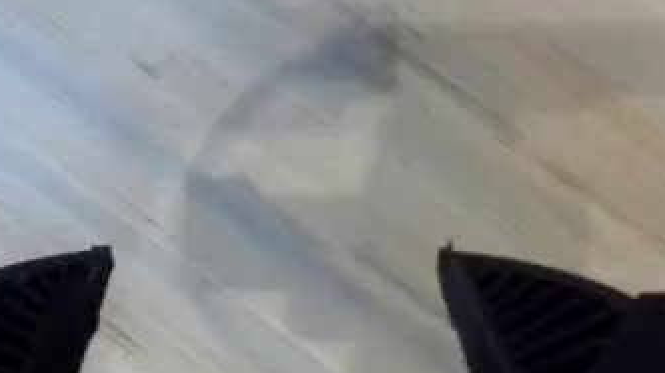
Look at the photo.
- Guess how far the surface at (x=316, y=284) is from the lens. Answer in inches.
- 14.5 in, roughly.
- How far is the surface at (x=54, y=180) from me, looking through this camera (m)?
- Estimated at 0.360 m.
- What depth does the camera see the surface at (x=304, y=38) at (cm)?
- 34.4 cm, roughly.
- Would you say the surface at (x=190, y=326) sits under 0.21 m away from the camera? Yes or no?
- No
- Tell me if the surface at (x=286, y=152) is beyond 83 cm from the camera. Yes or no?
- No
